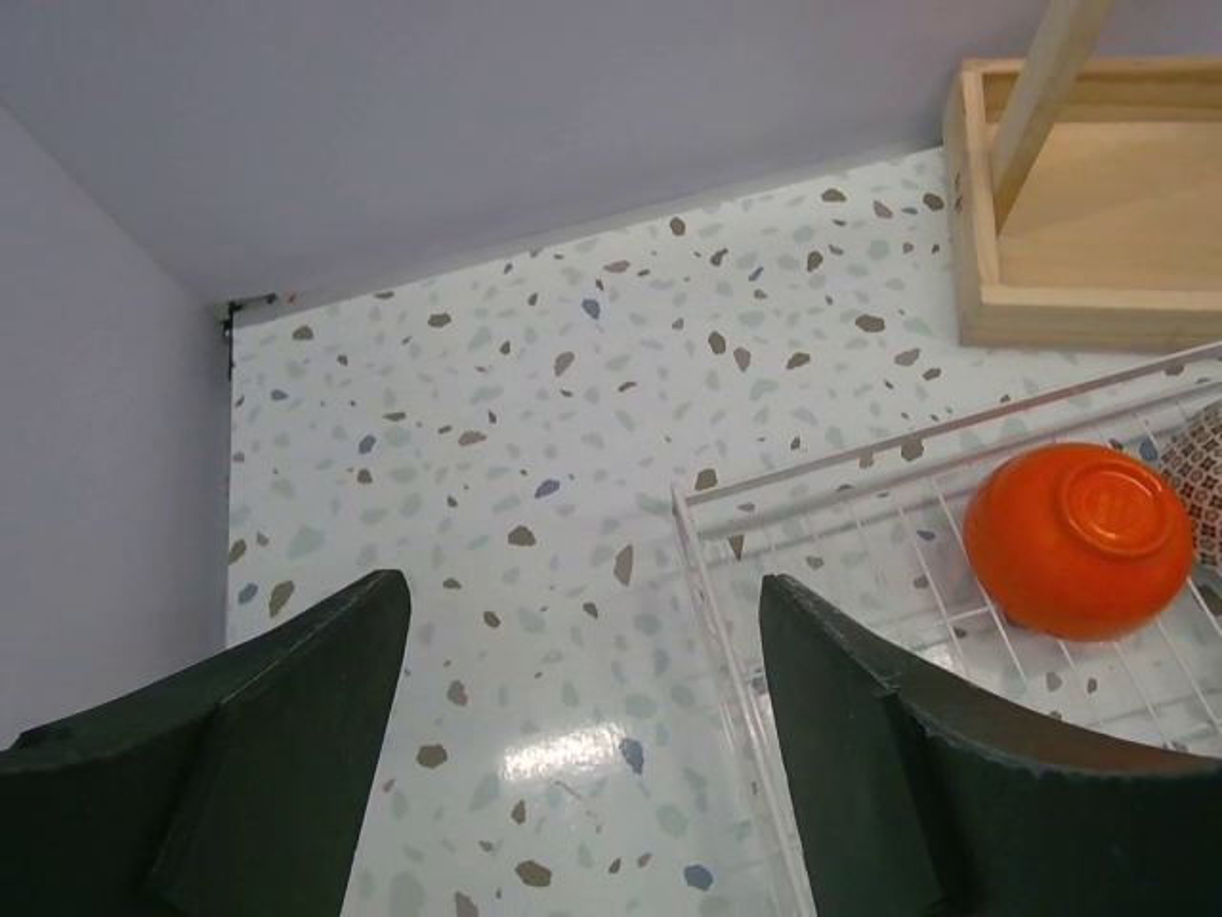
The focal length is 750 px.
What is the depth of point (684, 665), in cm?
45.7
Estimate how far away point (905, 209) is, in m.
0.59
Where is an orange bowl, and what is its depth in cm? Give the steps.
Location: (1075, 530)
Edge pixels: (1005, 612), (1150, 468)
Apparent size = √((1150 - 1005)² + (612 - 468)²) = 204 px
True size ≈ 10.1 cm
Distance from the camera = focal length × true size / apparent size = 750 × 10.1 / 204 = 37.1 cm
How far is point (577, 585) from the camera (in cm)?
48.8
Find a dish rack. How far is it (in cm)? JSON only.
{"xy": [863, 524], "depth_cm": 48.2}
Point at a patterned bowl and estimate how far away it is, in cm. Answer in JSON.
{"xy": [1194, 449], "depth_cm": 39.8}
